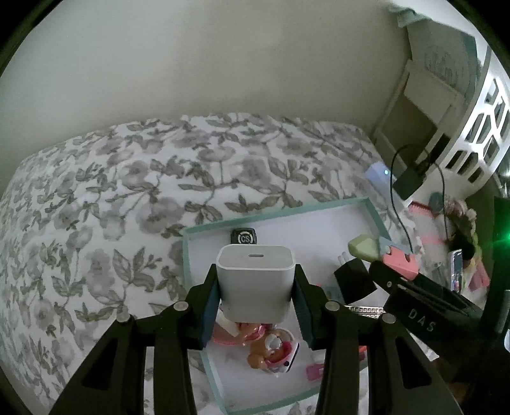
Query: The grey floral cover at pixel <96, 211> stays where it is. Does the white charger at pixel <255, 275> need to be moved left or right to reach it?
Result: left
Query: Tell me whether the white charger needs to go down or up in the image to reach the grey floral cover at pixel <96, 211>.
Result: up
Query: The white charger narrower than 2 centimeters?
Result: nope
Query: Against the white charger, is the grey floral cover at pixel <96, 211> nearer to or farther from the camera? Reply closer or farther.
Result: farther
